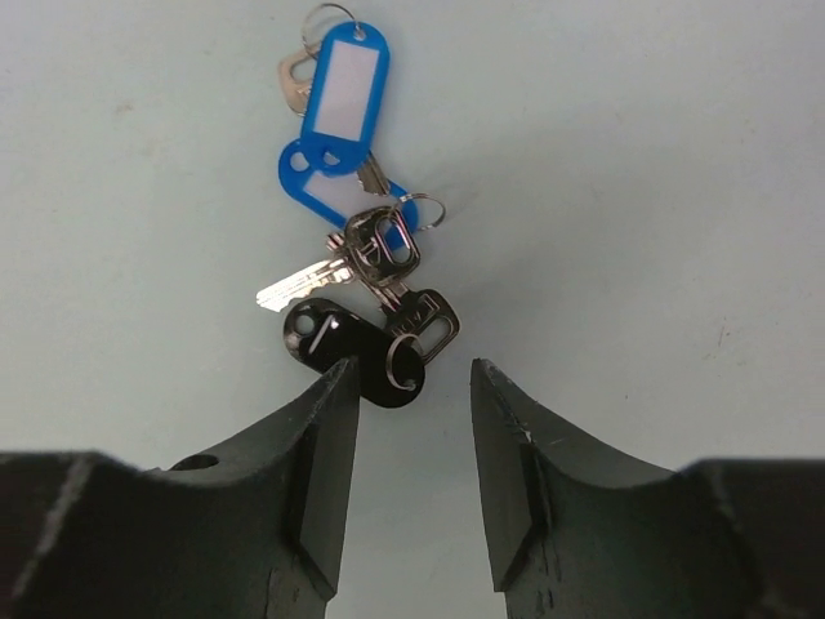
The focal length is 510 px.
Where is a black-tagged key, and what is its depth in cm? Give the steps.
Position in the image: (325, 334)
Opposite edges: (286, 316), (421, 389)
Size in the image = √((421 - 286)² + (389 - 316)²) = 153 px
Real size ≈ 4.9 cm
Distance from the camera = focal length · real size / size in the image = 510 · 4.9 / 153 = 16.3 cm
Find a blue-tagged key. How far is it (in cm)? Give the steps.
Position in the image: (353, 58)
Opposite edges: (311, 90), (379, 106)
Size in the image = √((379 - 311)² + (106 - 90)²) = 70 px
Real size ≈ 2.2 cm
Distance from the camera = focal length · real size / size in the image = 510 · 2.2 / 70 = 16.0 cm
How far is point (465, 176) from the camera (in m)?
0.170
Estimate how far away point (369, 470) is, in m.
0.169
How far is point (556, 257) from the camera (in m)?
0.176
